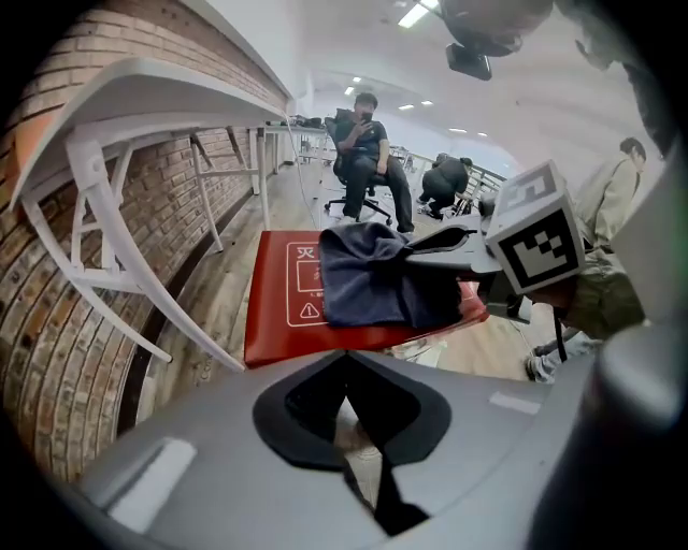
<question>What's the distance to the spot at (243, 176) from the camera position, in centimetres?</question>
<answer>136.0 cm</answer>
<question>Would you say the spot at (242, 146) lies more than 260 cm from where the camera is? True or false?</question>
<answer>False</answer>
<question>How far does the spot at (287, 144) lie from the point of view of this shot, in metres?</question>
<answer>2.782 m</answer>
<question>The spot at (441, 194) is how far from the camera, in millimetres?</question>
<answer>1944 mm</answer>
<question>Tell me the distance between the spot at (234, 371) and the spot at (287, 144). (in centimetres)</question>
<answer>388.1 cm</answer>
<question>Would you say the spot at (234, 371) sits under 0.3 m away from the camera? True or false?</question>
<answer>False</answer>
